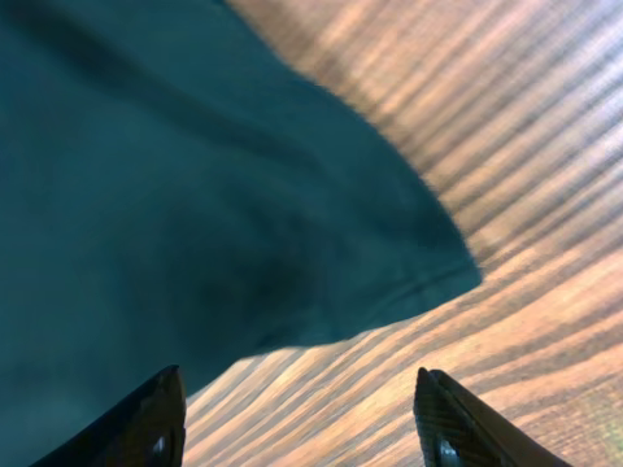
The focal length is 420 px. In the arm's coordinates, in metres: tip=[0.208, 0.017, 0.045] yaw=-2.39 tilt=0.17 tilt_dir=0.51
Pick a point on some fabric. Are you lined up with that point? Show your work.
Fabric: pixel (165, 214)
Going straight down, the gripper lands at: (338, 271)
Offset right in the image ≈ -0.063 m
Offset up in the image ≈ 0.018 m
Image right, in the arm's axes = (cos(yaw), sin(yaw)) = (cos(-2.39), sin(-2.39)) = (-0.731, -0.683)
Image up, in the arm's axes = (-sin(yaw), cos(yaw)) = (0.683, -0.731)
Move = offset right · image right + offset up · image up = -0.063 · (-0.731, -0.683) + 0.018 · (0.683, -0.731) = (0.058, 0.030) m
Goal = tip + move = (0.208, 0.017) + (0.058, 0.030) = (0.266, 0.047) m
Distance to move = √(0.058² + 0.030²) = 0.065 m
Lined up (within 0.02 m)? 0.065 ≥ 0.02, so no
